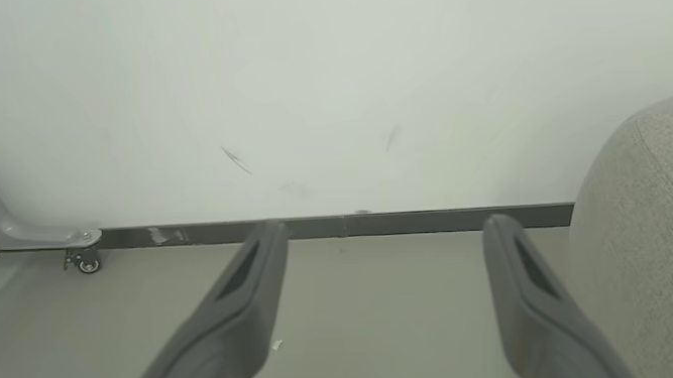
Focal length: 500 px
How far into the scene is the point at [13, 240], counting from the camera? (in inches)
35.5 inches.
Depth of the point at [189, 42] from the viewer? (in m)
0.707 metres.
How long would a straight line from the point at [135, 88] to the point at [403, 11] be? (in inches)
16.1 inches.
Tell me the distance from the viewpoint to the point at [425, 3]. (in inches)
24.5 inches.
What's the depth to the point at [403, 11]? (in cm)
63.3 centimetres.
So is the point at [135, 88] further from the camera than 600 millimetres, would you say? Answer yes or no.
Yes.
